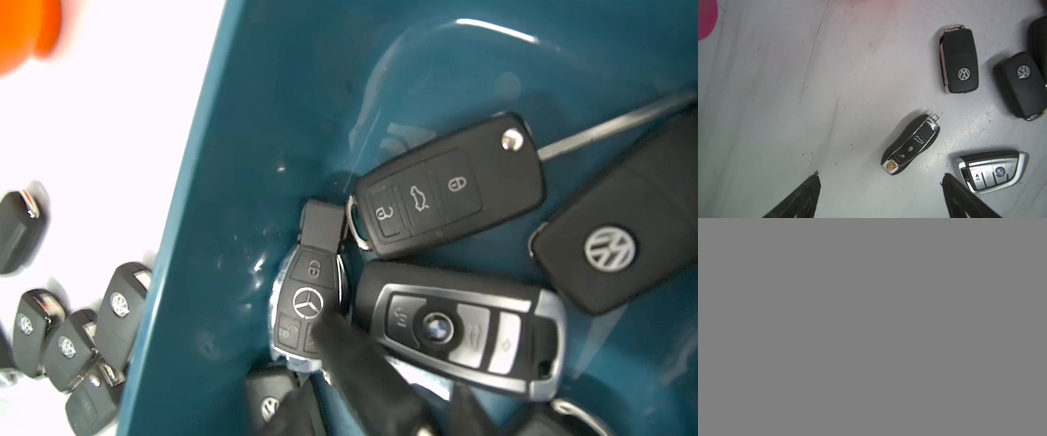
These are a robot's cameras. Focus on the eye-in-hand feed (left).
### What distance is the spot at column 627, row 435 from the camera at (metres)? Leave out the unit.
0.103

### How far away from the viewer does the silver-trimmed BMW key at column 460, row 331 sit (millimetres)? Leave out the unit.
109

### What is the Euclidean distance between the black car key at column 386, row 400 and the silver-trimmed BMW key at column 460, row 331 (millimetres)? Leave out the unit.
41

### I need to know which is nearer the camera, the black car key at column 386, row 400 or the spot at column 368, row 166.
black car key at column 386, row 400

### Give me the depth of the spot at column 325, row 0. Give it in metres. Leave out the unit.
0.097

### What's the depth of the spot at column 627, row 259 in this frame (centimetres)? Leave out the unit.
8.7

